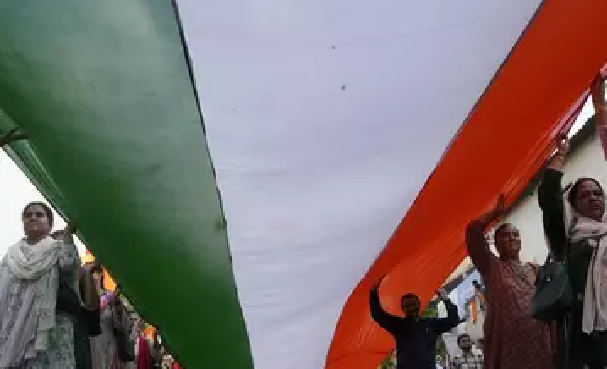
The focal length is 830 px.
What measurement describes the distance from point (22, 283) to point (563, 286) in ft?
10.1

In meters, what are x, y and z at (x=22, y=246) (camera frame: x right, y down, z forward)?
(-1.74, 0.38, 5.15)

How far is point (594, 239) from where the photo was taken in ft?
12.3

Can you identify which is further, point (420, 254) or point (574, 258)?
point (420, 254)

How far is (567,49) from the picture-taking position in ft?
9.67

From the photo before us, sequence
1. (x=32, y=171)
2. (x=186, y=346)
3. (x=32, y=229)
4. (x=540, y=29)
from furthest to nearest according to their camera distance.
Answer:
(x=186, y=346) > (x=32, y=229) > (x=32, y=171) > (x=540, y=29)

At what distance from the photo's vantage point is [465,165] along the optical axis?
12.2 feet

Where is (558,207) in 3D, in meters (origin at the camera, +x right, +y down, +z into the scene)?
(1.16, 0.10, 3.75)

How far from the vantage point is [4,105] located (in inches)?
118

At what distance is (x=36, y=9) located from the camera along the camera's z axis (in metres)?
2.45

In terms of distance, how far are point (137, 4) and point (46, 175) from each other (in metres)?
1.47

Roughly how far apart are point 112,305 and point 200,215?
337 cm

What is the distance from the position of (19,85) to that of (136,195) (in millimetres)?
995

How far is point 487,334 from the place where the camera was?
4405 mm

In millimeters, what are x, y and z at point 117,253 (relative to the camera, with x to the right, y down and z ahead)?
(-1019, 374, 4551)

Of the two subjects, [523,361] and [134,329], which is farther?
[134,329]

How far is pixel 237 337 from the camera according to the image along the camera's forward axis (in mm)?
6202

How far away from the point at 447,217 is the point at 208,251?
4.24 feet

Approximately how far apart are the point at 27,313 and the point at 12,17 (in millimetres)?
2719

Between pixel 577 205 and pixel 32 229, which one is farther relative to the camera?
pixel 32 229

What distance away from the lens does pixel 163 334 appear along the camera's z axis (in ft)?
22.4

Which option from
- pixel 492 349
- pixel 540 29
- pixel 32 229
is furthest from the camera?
pixel 32 229

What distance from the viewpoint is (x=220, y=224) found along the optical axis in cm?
405
